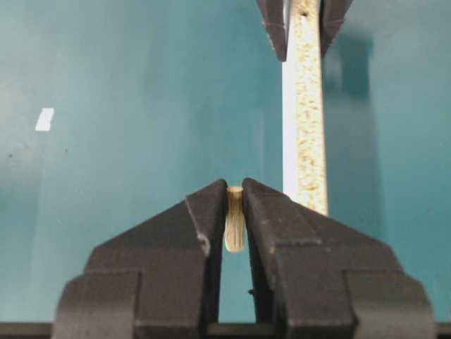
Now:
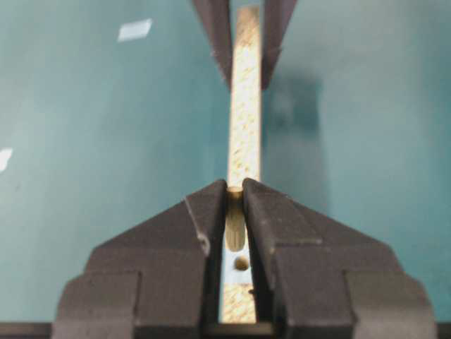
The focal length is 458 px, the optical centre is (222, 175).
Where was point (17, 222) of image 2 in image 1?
[71, 188]
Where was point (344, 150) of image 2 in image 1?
[394, 122]
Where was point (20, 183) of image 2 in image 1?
[67, 145]
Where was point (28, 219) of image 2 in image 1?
[82, 185]
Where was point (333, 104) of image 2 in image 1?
[384, 68]
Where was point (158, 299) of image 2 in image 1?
on the gripper
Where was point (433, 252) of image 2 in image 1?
out of view
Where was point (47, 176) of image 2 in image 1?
[94, 138]
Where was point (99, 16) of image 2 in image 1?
out of view
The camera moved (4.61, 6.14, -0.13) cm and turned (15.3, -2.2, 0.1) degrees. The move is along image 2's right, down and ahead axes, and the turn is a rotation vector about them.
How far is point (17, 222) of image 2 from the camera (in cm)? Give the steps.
Match in image 1: (71, 188)
Lens distortion: small
Corrected for the turn = (71, 188) rotated by (-15.3, 2.2, -0.1) degrees = (84, 314)
Shift in y = 314 - 222 = 92 px
Pixels from centre = 314 - 175 = 139 px
Depth = (focal length * move down - pixels from centre * move ahead) / shift = (458 * 6.14 - 139 * (-0.13)) / 92 = (2812.12 - (-18.07)) / 92 = 2830.19 / 92 = 30.8 cm
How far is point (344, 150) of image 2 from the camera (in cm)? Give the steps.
Match in image 1: (394, 122)
Lens distortion: small
Corrected for the turn = (394, 122) rotated by (-15.3, 2.2, -0.1) degrees = (415, 245)
Shift in y = 245 - 150 = 95 px
Pixels from centre = 245 - 175 = 70 px
Depth = (focal length * move down - pixels from centre * move ahead) / shift = (458 * 6.14 - 70 * (-0.13)) / 95 = (2812.12 - (-9.1)) / 95 = 2821.22 / 95 = 29.7 cm
